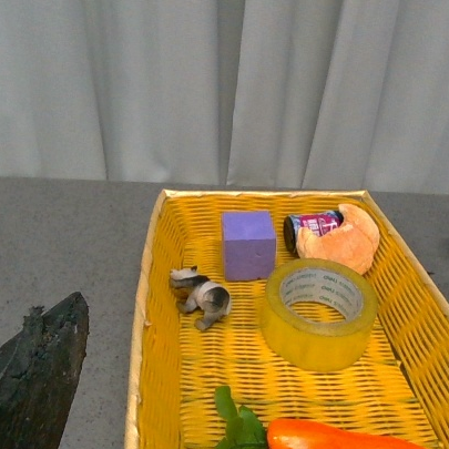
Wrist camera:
[request] Does the tape appear somewhere other than right of the photo's centre?
[reply] No.
[request] Suppose a hand presses on the camera-view left side of the tape and shoves it sideways; will the tape go toward the gripper or away from the gripper?
[reply] Away from the gripper.
